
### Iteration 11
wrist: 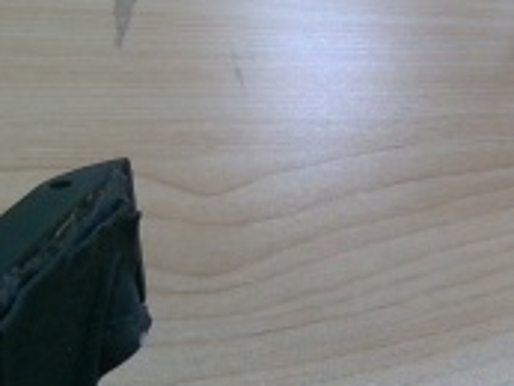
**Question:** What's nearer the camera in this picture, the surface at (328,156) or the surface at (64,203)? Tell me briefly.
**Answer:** It's the surface at (64,203).


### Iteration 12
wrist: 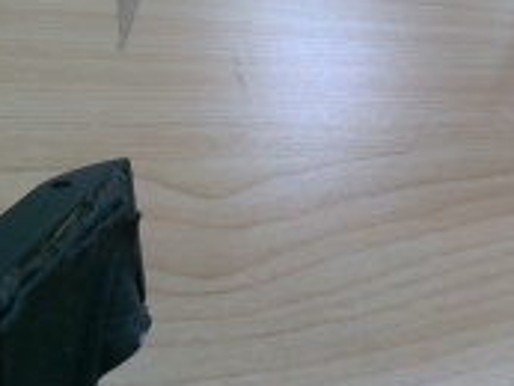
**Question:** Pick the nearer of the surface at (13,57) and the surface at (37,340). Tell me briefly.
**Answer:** The closer one is the surface at (37,340).

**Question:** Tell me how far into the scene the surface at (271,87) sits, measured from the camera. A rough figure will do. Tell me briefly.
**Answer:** The surface at (271,87) sits about 205 mm away.


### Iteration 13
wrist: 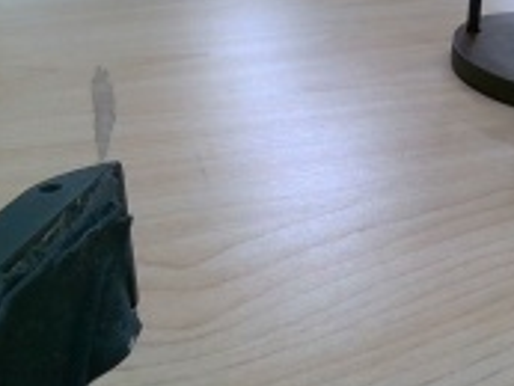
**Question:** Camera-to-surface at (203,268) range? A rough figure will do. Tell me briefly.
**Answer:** It's 201 mm away.


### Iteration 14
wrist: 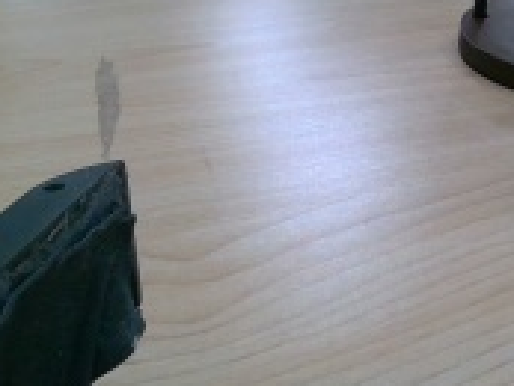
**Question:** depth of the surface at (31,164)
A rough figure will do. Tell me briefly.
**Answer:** The camera is 251 mm from the surface at (31,164).

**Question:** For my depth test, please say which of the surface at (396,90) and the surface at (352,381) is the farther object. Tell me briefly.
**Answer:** Looks like the surface at (396,90).

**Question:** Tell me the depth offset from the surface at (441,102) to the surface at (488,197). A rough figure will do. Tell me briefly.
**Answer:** Around -58 mm, I think.


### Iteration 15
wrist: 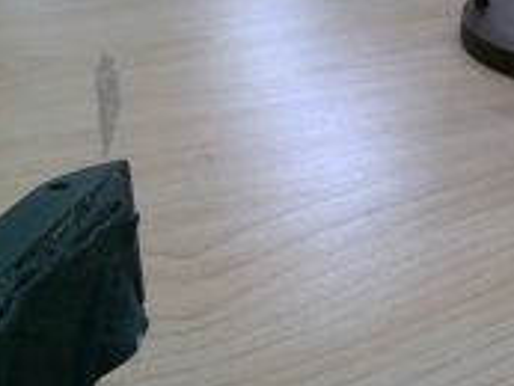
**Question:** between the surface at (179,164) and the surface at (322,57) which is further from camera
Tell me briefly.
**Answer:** The surface at (322,57) is the more distant one.

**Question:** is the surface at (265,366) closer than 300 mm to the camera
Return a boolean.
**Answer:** true

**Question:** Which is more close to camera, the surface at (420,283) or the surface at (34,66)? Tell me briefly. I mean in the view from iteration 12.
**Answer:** The closer one is the surface at (420,283).

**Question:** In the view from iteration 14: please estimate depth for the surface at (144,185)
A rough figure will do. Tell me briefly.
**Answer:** Looks like 236 mm.

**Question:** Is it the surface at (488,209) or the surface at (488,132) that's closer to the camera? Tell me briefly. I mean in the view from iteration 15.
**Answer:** The surface at (488,209), I think.

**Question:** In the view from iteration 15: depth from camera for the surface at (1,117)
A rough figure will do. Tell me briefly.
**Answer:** It's 281 mm away.

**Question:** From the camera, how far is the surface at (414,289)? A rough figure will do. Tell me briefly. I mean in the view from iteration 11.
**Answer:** Approximately 150 mm.

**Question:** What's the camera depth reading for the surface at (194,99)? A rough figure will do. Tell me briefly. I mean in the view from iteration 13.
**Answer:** Maybe 296 mm.

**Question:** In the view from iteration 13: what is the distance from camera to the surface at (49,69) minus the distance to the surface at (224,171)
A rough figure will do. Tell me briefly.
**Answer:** It's 80 mm farther away.

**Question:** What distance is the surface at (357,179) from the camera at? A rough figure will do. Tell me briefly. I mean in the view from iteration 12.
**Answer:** Somewhere near 178 mm.

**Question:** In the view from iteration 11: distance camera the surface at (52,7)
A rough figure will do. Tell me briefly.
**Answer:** Somewhere near 223 mm.

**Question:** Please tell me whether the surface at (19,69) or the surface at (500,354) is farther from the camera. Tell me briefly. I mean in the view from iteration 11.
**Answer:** the surface at (19,69)

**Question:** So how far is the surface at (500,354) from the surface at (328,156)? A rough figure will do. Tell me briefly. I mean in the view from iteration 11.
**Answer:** It's about 72 mm.

